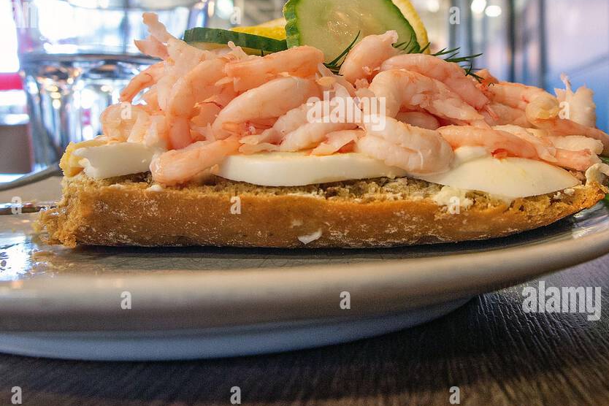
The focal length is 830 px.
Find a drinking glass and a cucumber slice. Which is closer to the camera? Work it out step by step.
Drinking glass: pixel (87, 47), depth ≈ 39.6 cm
Cucumber slice: pixel (342, 14), depth ≈ 26.4 cm
Compare the depths: 26.4 < 39.6
Closer to the camera: cucumber slice
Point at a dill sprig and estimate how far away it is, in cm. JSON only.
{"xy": [416, 49], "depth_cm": 27.7}
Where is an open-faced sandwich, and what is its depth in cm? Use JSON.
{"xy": [326, 136], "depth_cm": 22.3}
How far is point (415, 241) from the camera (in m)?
0.216
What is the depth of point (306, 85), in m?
0.228
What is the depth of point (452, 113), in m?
0.241
